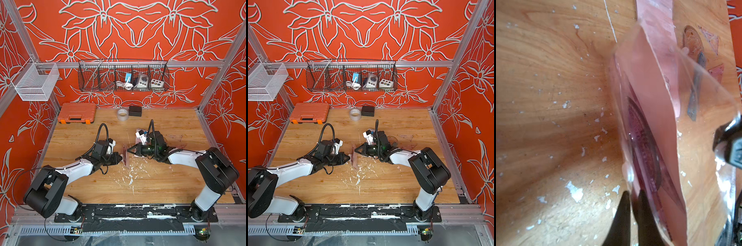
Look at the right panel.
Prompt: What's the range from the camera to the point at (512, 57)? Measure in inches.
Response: 4.4 in

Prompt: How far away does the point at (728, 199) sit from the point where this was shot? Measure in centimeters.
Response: 33.5 cm

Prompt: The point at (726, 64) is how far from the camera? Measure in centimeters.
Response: 40.8 cm

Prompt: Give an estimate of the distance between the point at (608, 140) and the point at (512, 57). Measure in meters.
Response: 0.102 m

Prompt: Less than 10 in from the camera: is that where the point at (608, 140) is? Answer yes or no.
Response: yes

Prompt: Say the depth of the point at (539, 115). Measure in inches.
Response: 4.7 in

